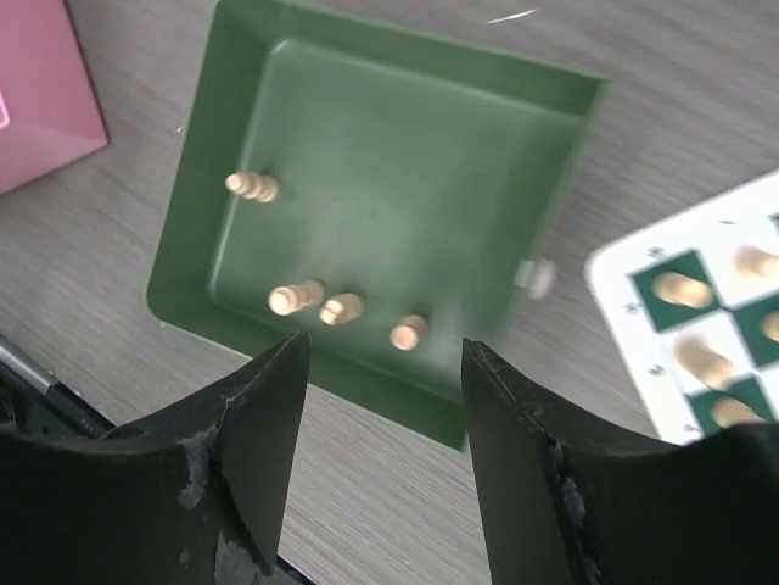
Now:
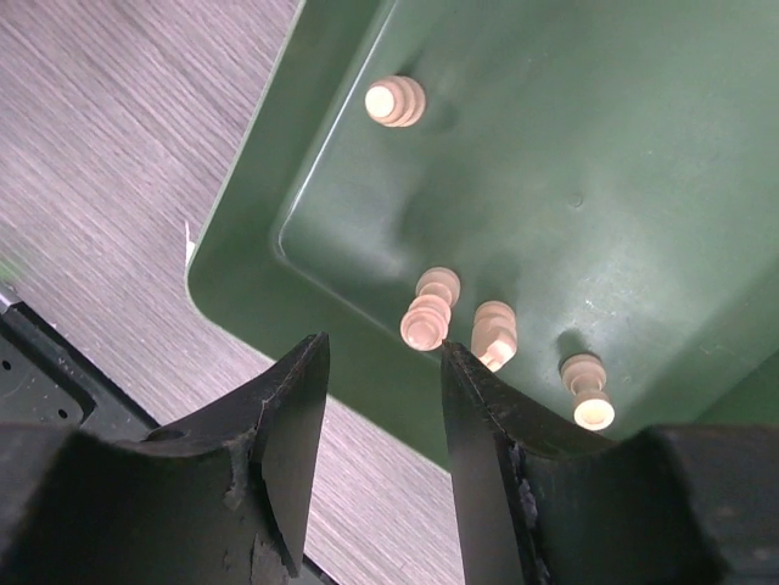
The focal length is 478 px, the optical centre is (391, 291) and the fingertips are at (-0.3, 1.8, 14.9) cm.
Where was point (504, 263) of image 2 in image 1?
[346, 266]
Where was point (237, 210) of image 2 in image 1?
[174, 262]
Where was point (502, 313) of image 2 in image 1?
[348, 295]
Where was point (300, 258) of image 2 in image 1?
[227, 298]
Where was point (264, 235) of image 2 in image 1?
[203, 287]
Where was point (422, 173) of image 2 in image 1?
[287, 228]
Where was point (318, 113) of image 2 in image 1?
[218, 206]
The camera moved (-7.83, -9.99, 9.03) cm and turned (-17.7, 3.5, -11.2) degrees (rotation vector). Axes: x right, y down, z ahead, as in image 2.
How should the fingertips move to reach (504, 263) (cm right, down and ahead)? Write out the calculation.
In image 1: (346, 266)
Lens distortion: small
Without the rotation = (346, 266) rotated by (17.7, -3.5, 11.2) degrees = (333, 98)
Shift in x = 333 - 504 = -171 px
Pixels from centre = 333 - 391 = -58 px
Depth = (focal length × move right - pixels from centre × move ahead) / shift = (478 × (-7.83) - (-58) × 9.03) / (-171) = (-3742.74 - (-523.74)) / (-171) = -3219 / (-171) = 18.8 cm
Right of the camera = (x - centre x) × depth / focal length = (504 - 391) × 18.8 / 478 = 4.4 cm
Down from the camera = (y - centre y) × depth / focal length = (263 - 291) × 18.8 / 478 = -1.1 cm
From the fingertips = (right, down, depth) - fingertips = (4.4, -1.1, 18.8) - (-0.3, 1.8, 14.9) = (4.7, -2.9, 3.9) cm
Is that point where the fingertips would close? no
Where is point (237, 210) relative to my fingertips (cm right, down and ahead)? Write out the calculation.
In image 1: (174, 262)
Lens distortion: small
Without the rotation = (174, 262) rotated by (17.7, -3.5, 11.2) degrees = (143, 52)
Shift in y = 52 - 210 = -158 px
Pixels from centre = 52 - 291 = -239 px
Depth = (focal length × move down - pixels from centre × move ahead) / shift = (478 × (-9.99) - (-239) × 9.03) / (-158) = (-4775.22 - (-2158.17)) / (-158) = -2617.05 / (-158) = 16.6 cm
Right of the camera = (x - centre x) × depth / focal length = (237 - 391) × 16.6 / 478 = -5.3 cm
Down from the camera = (y - centre y) × depth / focal length = (210 - 291) × 16.6 / 478 = -2.8 cm
From the fingertips = (right, down, depth) - fingertips = (-5.3, -2.8, 16.6) - (-0.3, 1.8, 14.9) = (-5.0, -4.6, 1.7) cm
Is that point where the fingertips would close? no
